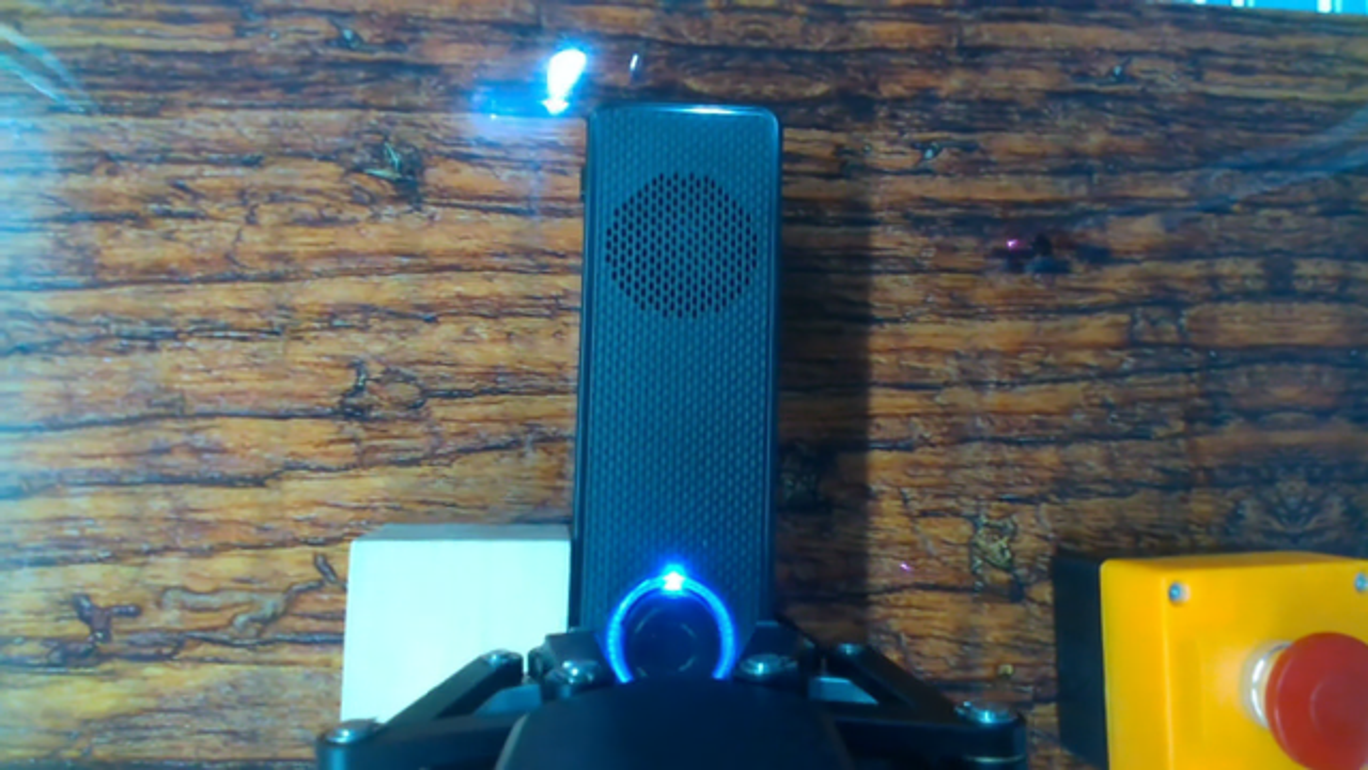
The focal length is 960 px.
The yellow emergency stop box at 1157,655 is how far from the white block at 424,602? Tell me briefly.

It comes to 21.8 cm.

